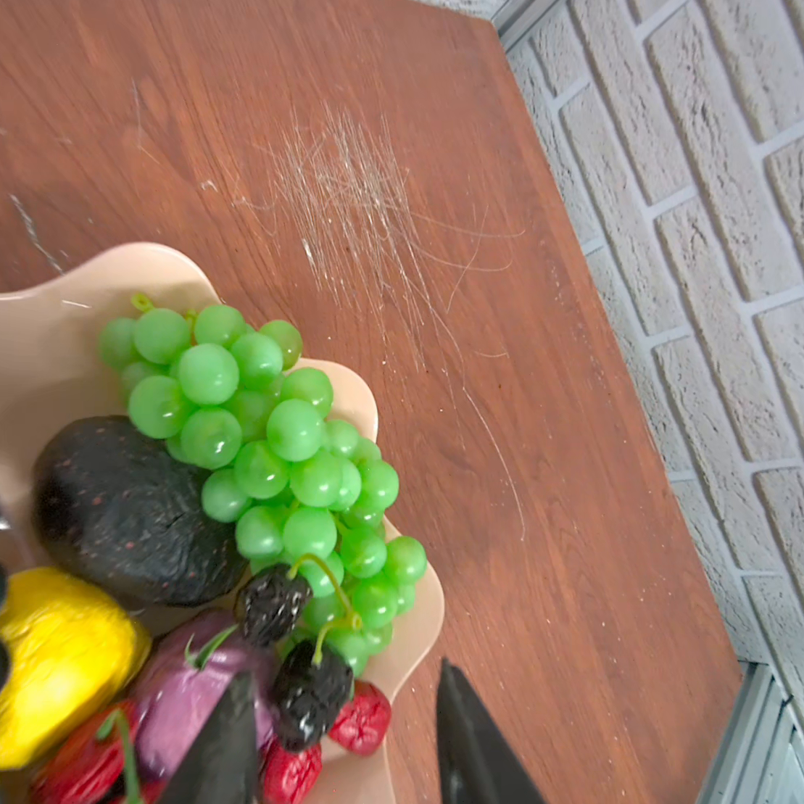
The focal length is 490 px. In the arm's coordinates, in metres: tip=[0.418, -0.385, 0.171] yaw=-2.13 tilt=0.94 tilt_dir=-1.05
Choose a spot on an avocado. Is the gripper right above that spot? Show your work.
Avocado: at (132, 510)
Where the gripper would land: (197, 649)
Offset right in the picture ~ -0.027 m
Offset up in the picture ~ 0.042 m
Picture right, in the arm's axes = (cos(yaw), sin(yaw)) = (cos(-2.13), sin(-2.13)) = (-0.531, -0.848)
Picture up, in the arm's axes = (-sin(yaw), cos(yaw)) = (0.848, -0.531)
Move = offset right * picture right + offset up * picture up = -0.027 * (-0.531, -0.848) + 0.042 * (0.848, -0.531) = (0.050, 0.001) m
Goal = tip + move = (0.418, -0.385) + (0.050, 0.001) = (0.468, -0.384) m
Distance to move = sqrt(0.050**2 + 0.001**2) = 0.050 m
Lined up (within 0.02 m)? 0.050 >= 0.02, so no
